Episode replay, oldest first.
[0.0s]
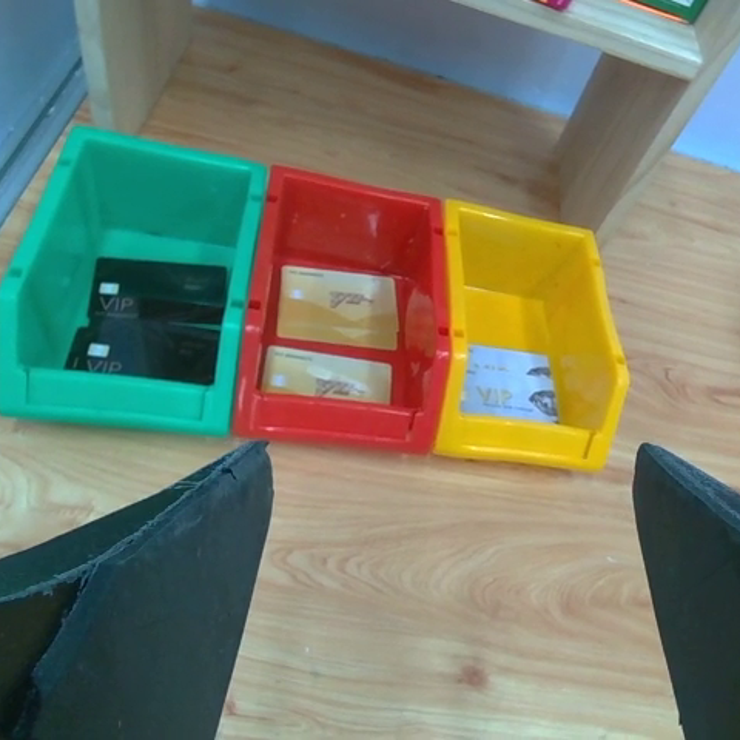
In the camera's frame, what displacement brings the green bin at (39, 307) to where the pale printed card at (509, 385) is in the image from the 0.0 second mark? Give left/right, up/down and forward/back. 10.7 inches right, 1.8 inches down, 4.8 inches forward.
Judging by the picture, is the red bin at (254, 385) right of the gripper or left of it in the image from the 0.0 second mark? Left.
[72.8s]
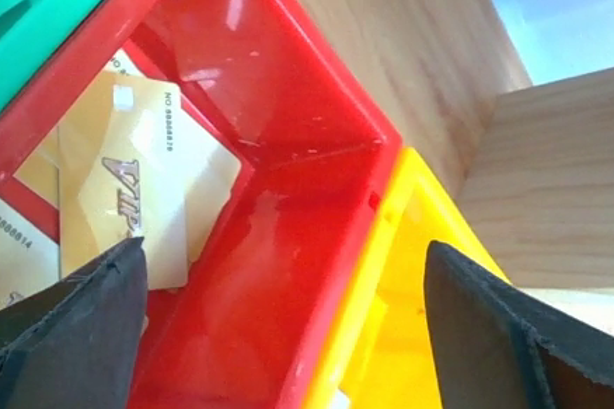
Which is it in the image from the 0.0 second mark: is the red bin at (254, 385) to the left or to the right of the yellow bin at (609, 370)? Left.
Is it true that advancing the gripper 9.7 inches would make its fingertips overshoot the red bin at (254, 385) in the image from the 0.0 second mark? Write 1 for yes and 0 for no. 1
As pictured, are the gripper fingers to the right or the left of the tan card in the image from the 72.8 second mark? Right.
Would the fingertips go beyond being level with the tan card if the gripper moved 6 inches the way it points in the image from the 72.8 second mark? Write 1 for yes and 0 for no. 1
